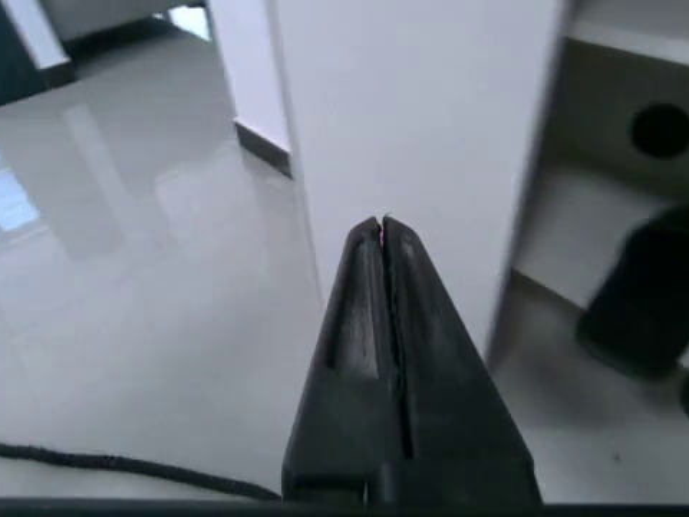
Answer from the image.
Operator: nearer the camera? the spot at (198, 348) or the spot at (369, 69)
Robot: The spot at (369, 69)
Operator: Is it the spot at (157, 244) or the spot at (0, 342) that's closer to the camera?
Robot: The spot at (0, 342)
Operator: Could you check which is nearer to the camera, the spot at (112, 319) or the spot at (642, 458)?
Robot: The spot at (642, 458)
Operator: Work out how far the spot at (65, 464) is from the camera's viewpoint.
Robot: 27.1 inches
